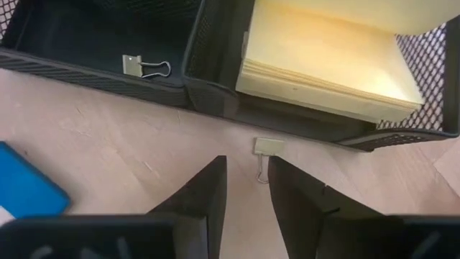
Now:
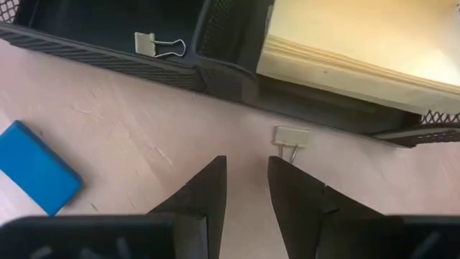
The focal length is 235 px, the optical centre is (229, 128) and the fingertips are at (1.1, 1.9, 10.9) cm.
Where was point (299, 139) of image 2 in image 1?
[276, 149]
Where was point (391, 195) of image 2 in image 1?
[357, 195]
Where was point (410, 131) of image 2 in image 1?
[368, 136]
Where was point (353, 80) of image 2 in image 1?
[318, 96]
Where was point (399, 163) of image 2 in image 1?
[362, 166]
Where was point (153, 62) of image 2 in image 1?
[142, 83]
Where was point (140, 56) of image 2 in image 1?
[129, 77]
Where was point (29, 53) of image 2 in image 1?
[15, 75]
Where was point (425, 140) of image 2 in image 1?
[380, 144]
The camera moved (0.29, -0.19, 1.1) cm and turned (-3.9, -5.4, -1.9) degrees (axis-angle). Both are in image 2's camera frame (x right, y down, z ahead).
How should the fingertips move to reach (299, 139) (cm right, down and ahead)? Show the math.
Match in image 1: (276, 149)
Lens distortion: small
With the camera's turn undone = (276, 149) rotated by (3.9, 5.4, 1.9) degrees = (299, 135)
Parallax in y = 135 - 139 = -4 px, too small to triangulate
Depth: about 11.7 cm
Right of the camera = (x - centre x) * depth / focal length = (299 - 229) * 11.7 / 235 = 3.5 cm
Down from the camera = (y - centre y) * depth / focal length = (139 - 128) * 11.7 / 235 = 0.5 cm
From the fingertips = (right, down, depth) - fingertips = (3.5, 0.5, 11.7) - (1.1, 1.9, 10.9) = (2.4, -1.4, 0.8) cm
Would the fingertips close on that exact spot? maybe
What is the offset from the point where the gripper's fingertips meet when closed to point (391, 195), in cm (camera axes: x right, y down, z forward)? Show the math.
Match in image 1: (357, 195)
Lens distortion: small
With the camera's turn undone = (357, 195) rotated by (3.9, 5.4, 1.9) degrees = (382, 186)
Parallax in x = 382 - 391 = -9 px, too small to triangulate
Depth: about 11.4 cm
Right of the camera = (x - centre x) * depth / focal length = (391 - 229) * 11.4 / 235 = 7.9 cm
Down from the camera = (y - centre y) * depth / focal length = (195 - 128) * 11.4 / 235 = 3.3 cm
From the fingertips = (right, down, depth) - fingertips = (7.9, 3.3, 11.4) - (1.1, 1.9, 10.9) = (6.8, 1.4, 0.5) cm
Would the fingertips close on that exact spot? no
